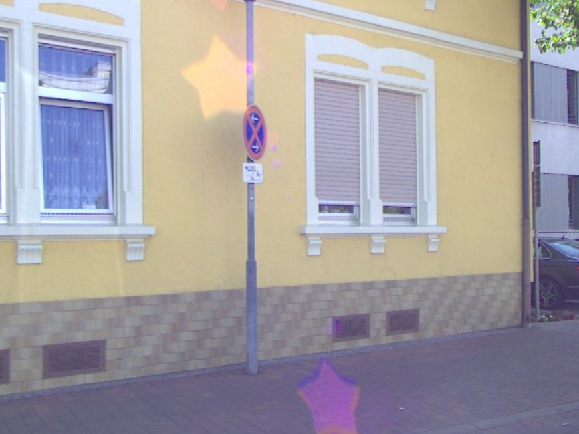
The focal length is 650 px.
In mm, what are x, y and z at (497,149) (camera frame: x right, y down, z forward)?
(3296, -1035, 10333)

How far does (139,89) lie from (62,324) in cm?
245

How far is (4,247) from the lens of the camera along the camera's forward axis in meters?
6.21

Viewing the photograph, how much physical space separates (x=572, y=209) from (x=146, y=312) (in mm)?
17994

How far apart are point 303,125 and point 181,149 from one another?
1.68 m

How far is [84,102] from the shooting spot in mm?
7282

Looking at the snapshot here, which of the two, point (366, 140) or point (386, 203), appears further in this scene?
point (386, 203)

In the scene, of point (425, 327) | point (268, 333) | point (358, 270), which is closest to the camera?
point (268, 333)

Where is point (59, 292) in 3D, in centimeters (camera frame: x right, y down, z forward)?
(-225, 71, 643)

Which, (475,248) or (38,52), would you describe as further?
(475,248)

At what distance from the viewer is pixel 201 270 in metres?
7.33

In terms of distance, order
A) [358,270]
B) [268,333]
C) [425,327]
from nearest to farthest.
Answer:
1. [268,333]
2. [358,270]
3. [425,327]

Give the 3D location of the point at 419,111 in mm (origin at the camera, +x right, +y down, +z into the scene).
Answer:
(1876, -1467, 9439)

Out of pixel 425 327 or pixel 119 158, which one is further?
pixel 425 327

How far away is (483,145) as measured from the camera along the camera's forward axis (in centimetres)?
1013

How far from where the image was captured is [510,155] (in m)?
10.5

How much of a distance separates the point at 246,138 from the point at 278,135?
3.39 feet

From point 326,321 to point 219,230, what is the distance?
1869 mm

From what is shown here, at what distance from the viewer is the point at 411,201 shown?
9.41 meters

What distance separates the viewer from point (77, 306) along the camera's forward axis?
657 centimetres

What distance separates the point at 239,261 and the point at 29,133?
2629mm

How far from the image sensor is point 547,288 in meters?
13.1

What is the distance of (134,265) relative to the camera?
22.7 ft
